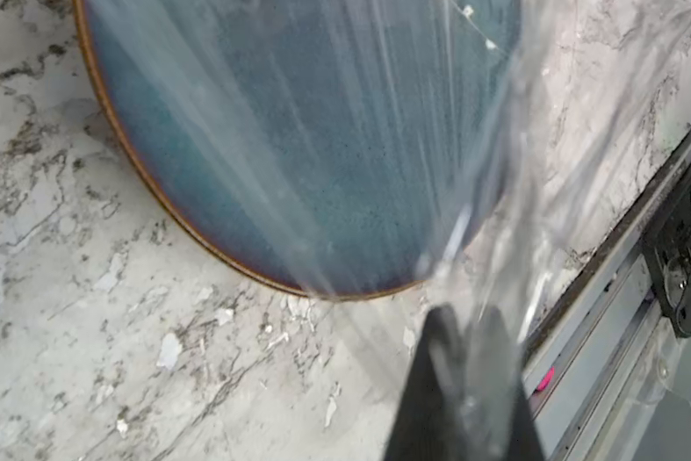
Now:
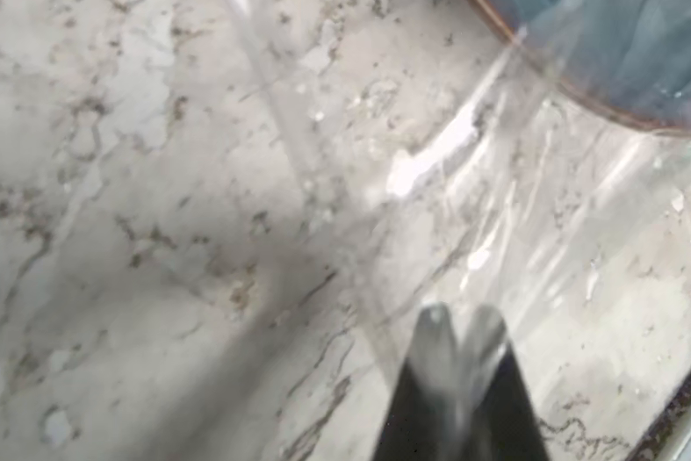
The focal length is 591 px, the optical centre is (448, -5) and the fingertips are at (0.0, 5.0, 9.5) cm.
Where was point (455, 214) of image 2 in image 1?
[212, 375]
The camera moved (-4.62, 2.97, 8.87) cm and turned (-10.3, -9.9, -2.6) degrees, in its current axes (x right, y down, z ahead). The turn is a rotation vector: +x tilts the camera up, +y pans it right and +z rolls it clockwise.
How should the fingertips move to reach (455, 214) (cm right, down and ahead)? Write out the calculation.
Same point in image 1: (212, 375)
Lens distortion: small
With the camera's turn undone = (212, 375) rotated by (10.3, 9.9, 2.6) degrees = (327, 218)
Parallax in x = 327 − 455 = -128 px
Pixels from centre = 327 − 448 = -121 px
Depth = (focal length × move right − pixels from centre × move ahead) / parallax = (591 × (-4.62) − (-121) × 8.87) / (-128) = (-2730.42 − (-1073.27)) / (-128) = -1657.15 / (-128) = 12.9 cm
Right of the camera ≈ 0.1 cm
Down from the camera ≈ 4.5 cm
Offset = (right, down, depth) − fingertips = (0.1, 4.5, 12.9) − (0.0, 5.0, 9.5) = (0.1, -0.5, 3.4) cm
Between the fingers? no
